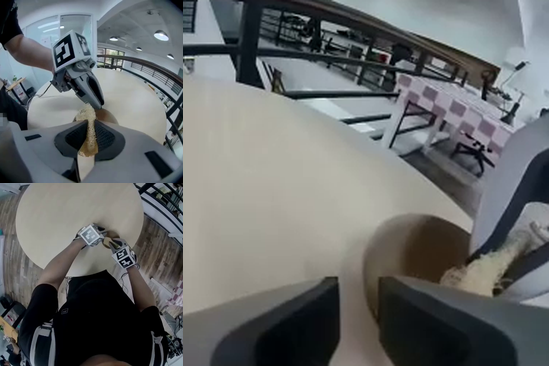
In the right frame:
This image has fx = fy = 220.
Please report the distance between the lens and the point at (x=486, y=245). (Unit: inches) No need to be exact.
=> Approximately 4 inches.
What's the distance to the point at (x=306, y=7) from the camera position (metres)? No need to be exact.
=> About 0.66 metres.
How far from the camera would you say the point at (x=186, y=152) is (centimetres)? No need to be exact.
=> It's about 20 centimetres away.
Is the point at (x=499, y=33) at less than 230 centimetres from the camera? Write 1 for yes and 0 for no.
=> 0
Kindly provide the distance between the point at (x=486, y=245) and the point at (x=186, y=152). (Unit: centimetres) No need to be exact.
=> The distance is about 28 centimetres.
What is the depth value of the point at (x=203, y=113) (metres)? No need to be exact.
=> Estimated at 0.27 metres.
